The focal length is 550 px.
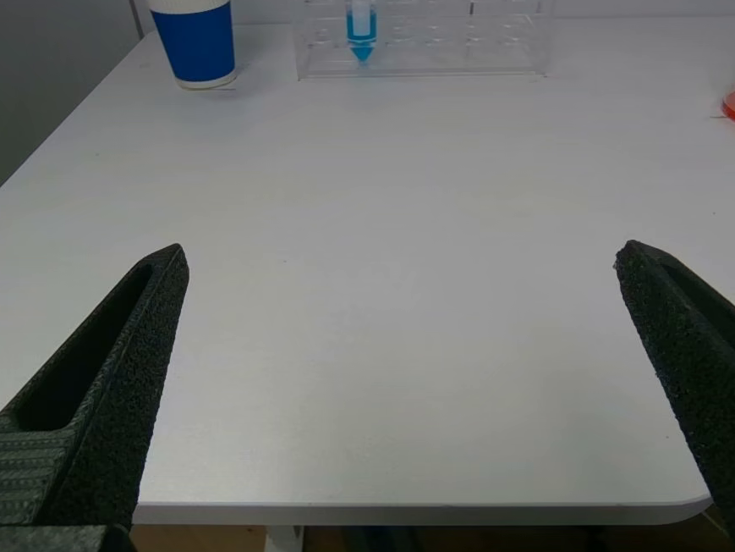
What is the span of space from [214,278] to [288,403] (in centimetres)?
10.1

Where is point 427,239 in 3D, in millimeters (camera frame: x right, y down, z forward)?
(37, -22, 333)

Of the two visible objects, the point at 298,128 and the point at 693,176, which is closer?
the point at 693,176

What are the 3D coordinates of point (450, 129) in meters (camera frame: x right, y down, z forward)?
(0.067, -0.117, 0.438)

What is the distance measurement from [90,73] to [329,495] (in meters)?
0.776

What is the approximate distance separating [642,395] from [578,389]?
1.10 inches

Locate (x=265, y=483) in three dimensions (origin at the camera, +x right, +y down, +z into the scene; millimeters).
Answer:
(-41, 83, 219)

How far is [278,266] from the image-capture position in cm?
31.9

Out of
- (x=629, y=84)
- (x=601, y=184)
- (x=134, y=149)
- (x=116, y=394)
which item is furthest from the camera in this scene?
(x=629, y=84)

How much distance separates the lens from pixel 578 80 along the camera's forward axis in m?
0.506

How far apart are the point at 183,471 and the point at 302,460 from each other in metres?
0.049

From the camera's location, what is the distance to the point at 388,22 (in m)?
0.561

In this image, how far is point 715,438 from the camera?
8.6 centimetres

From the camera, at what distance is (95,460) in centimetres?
7.6

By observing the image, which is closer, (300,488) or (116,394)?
(116,394)

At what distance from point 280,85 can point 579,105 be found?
0.895 ft

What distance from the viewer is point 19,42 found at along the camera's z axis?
750 millimetres

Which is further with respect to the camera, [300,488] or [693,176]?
[693,176]

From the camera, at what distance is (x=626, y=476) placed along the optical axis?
0.216m

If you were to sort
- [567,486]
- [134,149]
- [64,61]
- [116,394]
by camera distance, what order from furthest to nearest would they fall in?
[64,61] > [134,149] > [567,486] > [116,394]

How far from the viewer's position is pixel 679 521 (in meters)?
0.211

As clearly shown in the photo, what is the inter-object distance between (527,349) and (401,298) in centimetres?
7.1

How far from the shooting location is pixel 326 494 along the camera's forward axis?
0.215m
